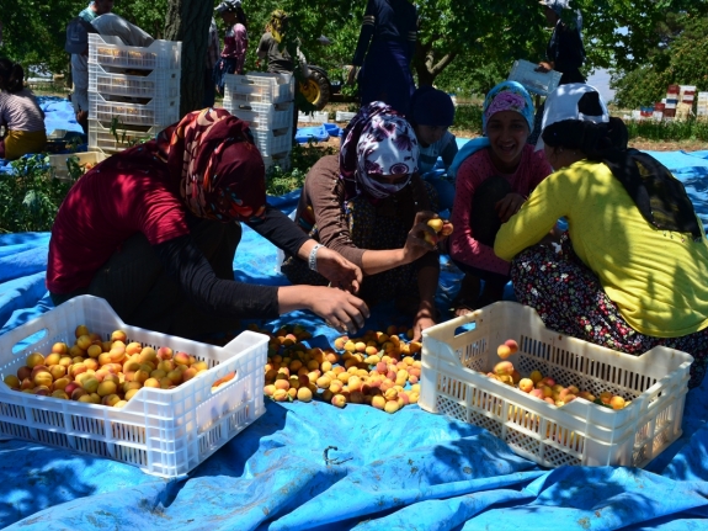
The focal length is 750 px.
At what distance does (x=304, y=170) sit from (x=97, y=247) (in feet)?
15.9

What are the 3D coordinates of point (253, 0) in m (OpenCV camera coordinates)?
(-1.83, -4.79, 13.55)

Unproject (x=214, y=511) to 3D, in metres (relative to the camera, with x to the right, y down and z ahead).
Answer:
(-0.42, 0.75, 2.27)

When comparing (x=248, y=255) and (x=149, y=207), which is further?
(x=248, y=255)

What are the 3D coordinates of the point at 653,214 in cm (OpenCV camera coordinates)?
(114, -19, 286)

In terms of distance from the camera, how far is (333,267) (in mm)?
3182

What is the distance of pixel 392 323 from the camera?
3918 mm

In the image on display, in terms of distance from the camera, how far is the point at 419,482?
244 cm

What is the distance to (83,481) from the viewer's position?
240 centimetres

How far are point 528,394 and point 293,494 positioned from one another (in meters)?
0.92

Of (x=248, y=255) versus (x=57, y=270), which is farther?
(x=248, y=255)

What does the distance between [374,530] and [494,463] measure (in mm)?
596

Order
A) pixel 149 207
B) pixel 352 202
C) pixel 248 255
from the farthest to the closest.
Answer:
pixel 248 255, pixel 352 202, pixel 149 207

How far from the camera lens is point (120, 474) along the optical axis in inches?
95.7

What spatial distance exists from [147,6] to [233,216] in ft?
44.8

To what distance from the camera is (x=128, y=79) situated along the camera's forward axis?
22.5 feet

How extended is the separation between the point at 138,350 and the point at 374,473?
3.53 feet

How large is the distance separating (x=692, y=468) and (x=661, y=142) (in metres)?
10.3

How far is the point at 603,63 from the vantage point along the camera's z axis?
1525 centimetres

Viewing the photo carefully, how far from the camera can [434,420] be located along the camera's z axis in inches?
113

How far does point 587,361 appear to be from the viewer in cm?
311

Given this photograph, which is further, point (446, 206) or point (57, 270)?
point (446, 206)

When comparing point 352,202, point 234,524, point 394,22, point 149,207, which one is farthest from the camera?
point 394,22
